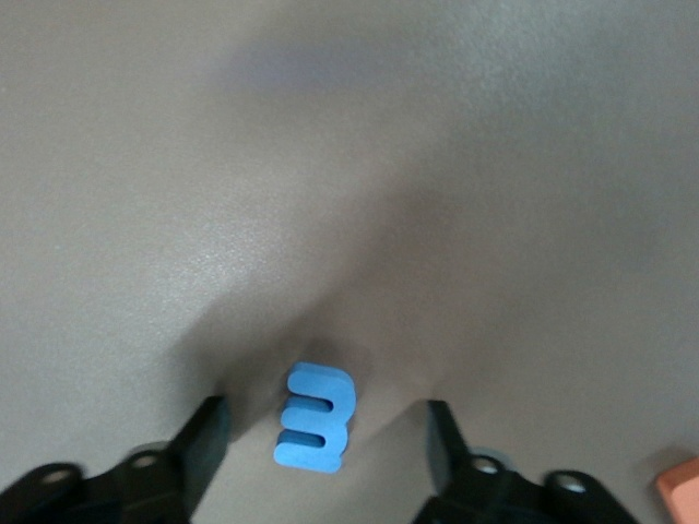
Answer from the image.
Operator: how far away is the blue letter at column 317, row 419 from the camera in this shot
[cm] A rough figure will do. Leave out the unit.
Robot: 15
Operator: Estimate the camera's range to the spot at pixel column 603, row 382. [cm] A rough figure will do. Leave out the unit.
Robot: 15
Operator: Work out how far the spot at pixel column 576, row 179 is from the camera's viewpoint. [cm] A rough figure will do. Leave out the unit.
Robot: 14
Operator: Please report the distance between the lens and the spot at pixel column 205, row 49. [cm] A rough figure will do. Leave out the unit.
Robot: 13
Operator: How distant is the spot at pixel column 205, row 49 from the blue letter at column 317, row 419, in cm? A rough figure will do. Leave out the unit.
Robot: 13
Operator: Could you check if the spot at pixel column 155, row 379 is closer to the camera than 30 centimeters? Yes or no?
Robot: yes
